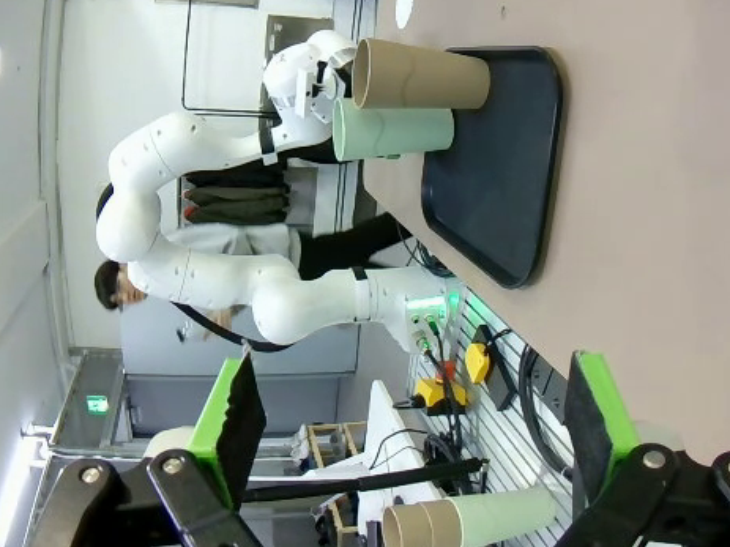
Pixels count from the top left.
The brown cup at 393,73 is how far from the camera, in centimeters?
about 63.6 centimeters

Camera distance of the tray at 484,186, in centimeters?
about 70.3 centimeters

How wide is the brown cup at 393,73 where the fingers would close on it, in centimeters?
about 7.0 centimeters

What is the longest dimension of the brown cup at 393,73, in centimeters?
about 16.8 centimeters

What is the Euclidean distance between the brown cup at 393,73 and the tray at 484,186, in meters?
about 0.182 meters

